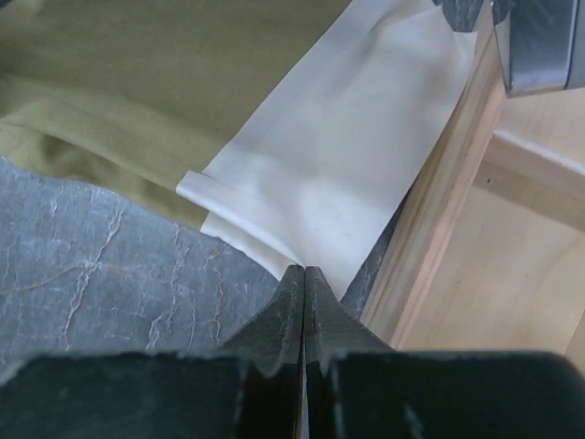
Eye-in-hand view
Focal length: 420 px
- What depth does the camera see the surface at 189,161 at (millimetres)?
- 180 mm
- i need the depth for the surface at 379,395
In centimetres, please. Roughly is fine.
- 3 cm
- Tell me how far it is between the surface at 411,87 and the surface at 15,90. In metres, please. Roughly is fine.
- 0.17 m
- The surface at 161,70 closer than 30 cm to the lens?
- yes
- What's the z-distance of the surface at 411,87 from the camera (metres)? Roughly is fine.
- 0.19 m
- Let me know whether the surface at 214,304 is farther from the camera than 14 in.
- no
